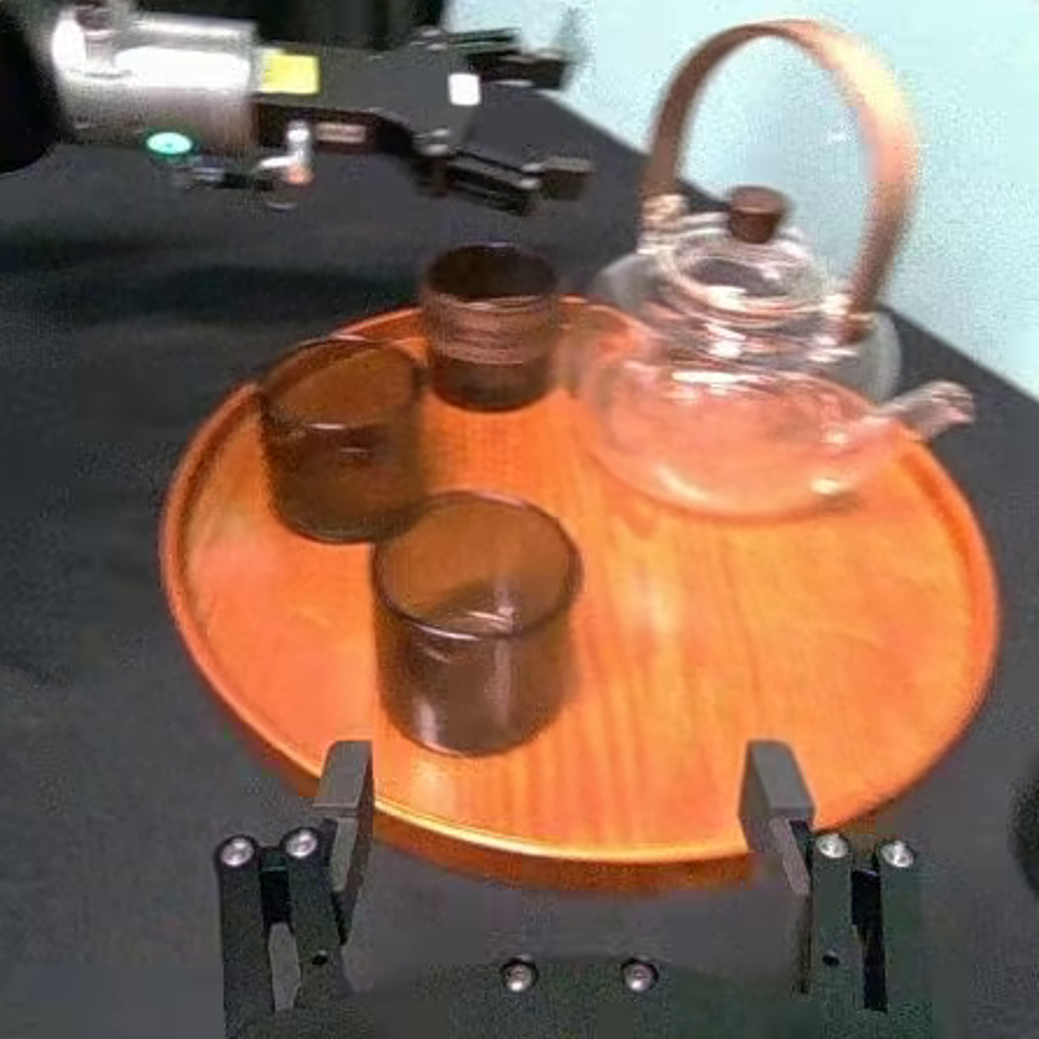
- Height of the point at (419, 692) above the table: 3.2 cm
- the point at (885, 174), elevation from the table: 15.3 cm
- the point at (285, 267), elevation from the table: 0.0 cm
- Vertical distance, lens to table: 25.6 cm
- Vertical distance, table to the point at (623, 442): 3.2 cm
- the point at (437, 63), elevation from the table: 14.2 cm
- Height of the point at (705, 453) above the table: 3.9 cm
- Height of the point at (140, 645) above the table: 0.0 cm
